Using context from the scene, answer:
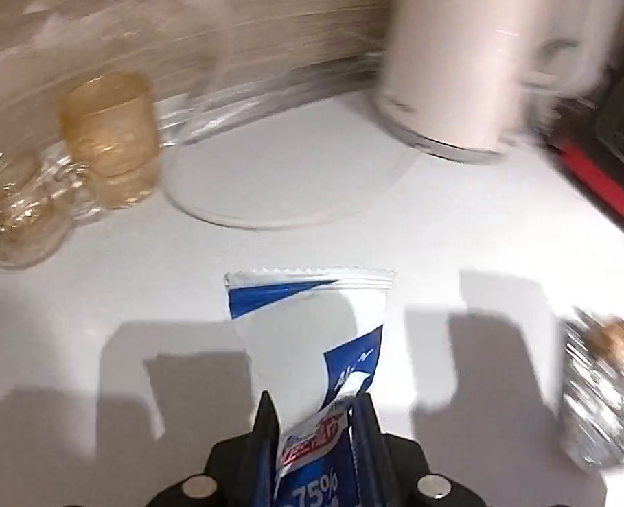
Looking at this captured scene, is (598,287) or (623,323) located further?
(598,287)

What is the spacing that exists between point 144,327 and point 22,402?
0.298 ft

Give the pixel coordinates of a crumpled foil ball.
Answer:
[600,398]

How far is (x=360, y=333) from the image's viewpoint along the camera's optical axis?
0.114 m

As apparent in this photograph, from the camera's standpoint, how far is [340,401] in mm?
109

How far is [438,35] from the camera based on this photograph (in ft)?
1.027

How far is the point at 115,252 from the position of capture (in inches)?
10.89

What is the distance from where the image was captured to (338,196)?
1.071ft

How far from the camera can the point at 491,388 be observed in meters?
0.221

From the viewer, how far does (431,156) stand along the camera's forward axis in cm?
37.9

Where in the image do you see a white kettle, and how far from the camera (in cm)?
(487, 20), 28.4 cm

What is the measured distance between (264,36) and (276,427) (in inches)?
14.78

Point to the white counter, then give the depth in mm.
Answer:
[47,343], 222 mm

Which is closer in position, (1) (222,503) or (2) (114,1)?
(1) (222,503)

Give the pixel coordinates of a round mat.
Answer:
[287,178]

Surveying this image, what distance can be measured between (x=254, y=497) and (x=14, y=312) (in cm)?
25.4

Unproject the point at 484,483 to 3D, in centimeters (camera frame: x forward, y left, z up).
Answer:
(18.2, -9.0, -11.6)

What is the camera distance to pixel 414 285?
0.271 metres

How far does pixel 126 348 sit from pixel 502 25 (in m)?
0.359

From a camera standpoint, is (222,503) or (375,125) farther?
(375,125)

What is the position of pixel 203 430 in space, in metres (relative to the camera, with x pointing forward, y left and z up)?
(0.196, 0.055, -0.088)
